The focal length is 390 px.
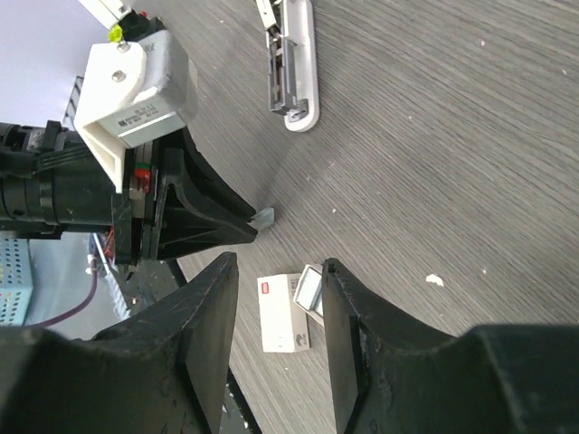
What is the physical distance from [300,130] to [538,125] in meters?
0.15

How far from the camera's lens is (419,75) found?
0.23m

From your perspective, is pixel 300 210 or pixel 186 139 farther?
pixel 300 210

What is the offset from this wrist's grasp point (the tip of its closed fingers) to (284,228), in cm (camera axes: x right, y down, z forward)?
(0.0, -0.9, 15.6)

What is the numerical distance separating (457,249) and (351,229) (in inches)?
2.78

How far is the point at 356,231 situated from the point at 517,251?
0.314 feet

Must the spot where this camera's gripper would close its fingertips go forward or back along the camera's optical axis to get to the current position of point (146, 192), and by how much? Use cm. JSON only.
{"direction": "forward", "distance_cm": 6.4}

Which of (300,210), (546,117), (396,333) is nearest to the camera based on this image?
(396,333)

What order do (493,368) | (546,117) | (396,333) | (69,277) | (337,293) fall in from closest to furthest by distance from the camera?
(493,368), (396,333), (337,293), (546,117), (69,277)

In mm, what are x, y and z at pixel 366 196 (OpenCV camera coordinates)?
(50, -13, 256)

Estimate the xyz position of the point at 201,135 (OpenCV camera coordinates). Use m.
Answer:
(-0.089, -0.083, 0.396)

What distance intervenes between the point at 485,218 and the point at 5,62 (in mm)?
723

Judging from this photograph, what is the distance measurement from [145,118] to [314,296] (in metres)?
0.16

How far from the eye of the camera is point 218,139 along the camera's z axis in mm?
374

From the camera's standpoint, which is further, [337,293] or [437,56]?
[437,56]

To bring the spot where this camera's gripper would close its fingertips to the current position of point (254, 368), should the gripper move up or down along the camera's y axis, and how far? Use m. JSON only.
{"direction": "down", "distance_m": 0.106}

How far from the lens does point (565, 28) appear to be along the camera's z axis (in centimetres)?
18.5

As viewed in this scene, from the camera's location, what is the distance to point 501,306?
0.643 ft

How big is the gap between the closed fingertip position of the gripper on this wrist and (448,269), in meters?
0.11

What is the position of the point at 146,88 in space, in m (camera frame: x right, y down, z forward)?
(-0.059, -0.053, 0.160)

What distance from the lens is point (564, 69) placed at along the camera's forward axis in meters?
0.18

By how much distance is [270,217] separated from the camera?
314 mm

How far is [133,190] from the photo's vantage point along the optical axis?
0.20 metres

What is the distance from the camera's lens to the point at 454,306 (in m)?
0.21

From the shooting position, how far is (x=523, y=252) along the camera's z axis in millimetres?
191

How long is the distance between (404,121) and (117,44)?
16.3 cm

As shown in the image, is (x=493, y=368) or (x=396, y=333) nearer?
(x=493, y=368)
